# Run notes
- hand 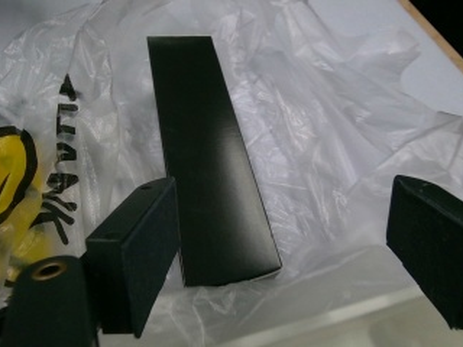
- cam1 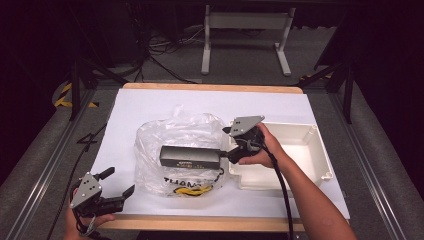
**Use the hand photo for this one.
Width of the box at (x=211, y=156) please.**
About 1.8 inches.

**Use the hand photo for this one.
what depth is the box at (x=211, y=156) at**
About 7.2 inches.

